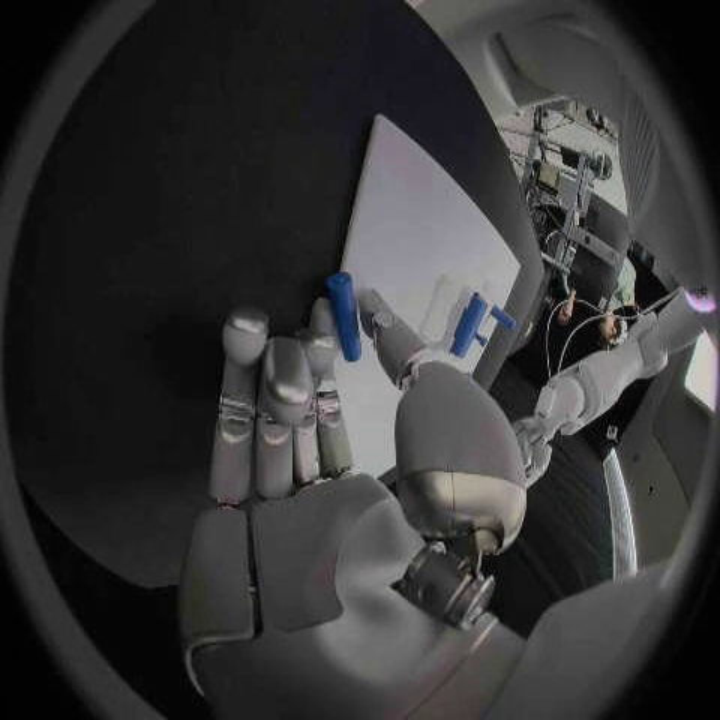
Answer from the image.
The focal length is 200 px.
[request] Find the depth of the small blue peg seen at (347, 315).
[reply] 12.5 cm
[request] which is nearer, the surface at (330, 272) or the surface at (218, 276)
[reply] the surface at (218, 276)
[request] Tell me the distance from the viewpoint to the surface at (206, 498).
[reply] 16.0 cm
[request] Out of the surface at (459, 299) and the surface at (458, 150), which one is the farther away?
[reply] the surface at (459, 299)
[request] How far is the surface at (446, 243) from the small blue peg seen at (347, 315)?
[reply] 11.2 cm
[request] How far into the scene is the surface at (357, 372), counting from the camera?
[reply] 17.7 cm
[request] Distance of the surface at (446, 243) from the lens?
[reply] 15.9 cm
